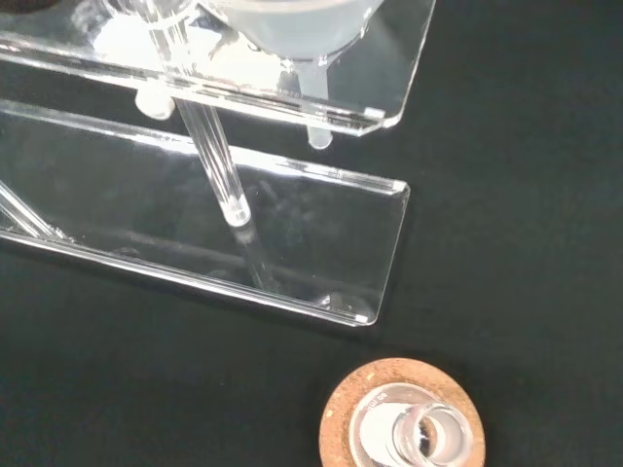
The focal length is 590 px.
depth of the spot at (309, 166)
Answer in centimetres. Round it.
39 cm
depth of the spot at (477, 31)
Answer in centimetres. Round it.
43 cm
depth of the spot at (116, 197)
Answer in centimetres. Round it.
39 cm
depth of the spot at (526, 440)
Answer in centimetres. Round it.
31 cm
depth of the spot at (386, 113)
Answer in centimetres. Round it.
18 cm
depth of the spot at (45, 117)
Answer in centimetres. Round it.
42 cm
